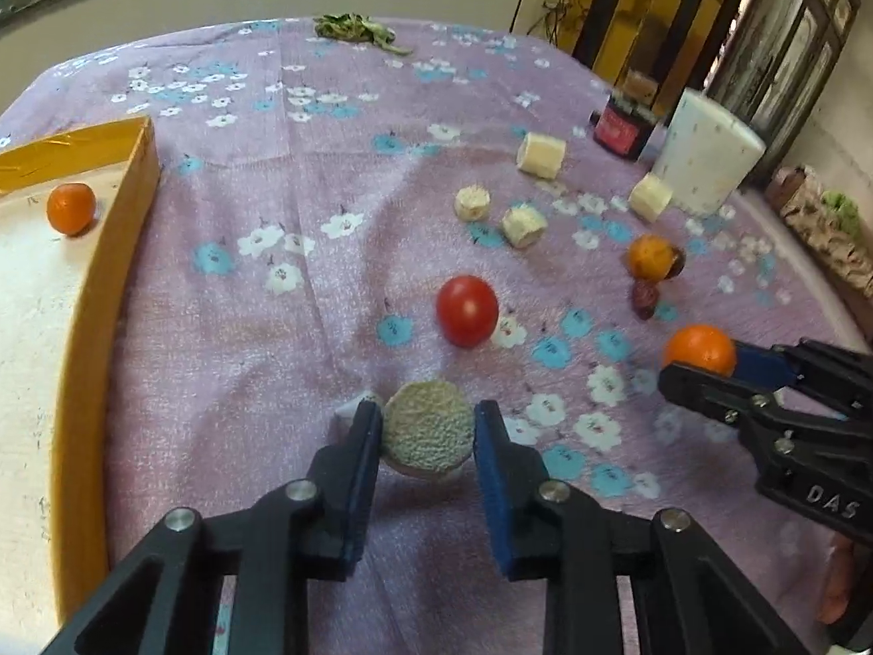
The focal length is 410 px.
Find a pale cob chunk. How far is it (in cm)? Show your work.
Pixel: (427, 436)
Endpoints: (425, 479), (430, 379)
Size in pixels = sqrt((430 - 425)^2 + (479 - 379)^2) = 100 px
Physical size: about 3.1 cm
Depth = focal length * physical size / size in pixels = 410 * 3.1 / 100 = 12.7 cm
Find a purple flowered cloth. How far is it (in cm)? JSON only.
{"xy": [272, 168], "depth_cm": 24.9}
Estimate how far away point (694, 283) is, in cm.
26.8
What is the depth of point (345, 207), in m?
0.24
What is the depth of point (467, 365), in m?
0.19
